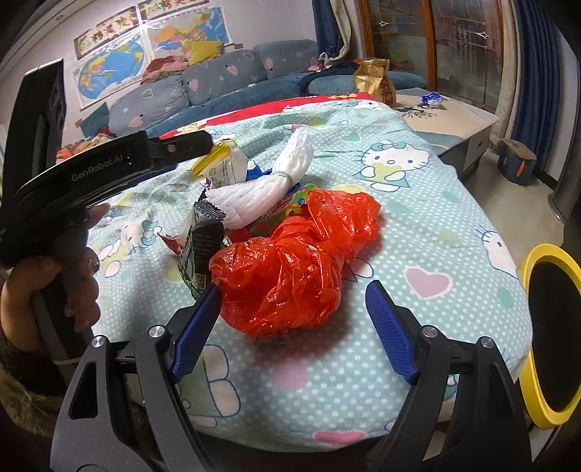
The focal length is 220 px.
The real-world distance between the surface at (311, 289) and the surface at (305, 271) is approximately 1.0 cm.
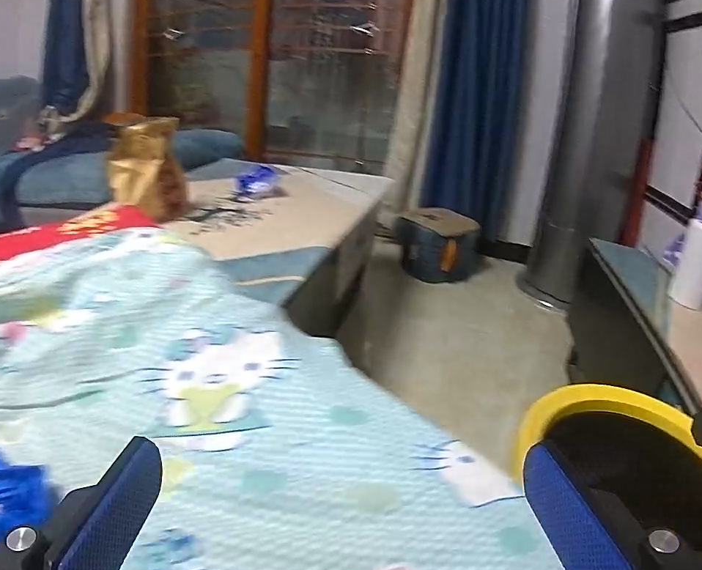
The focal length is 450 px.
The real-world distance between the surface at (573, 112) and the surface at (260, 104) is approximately 160.3 cm.
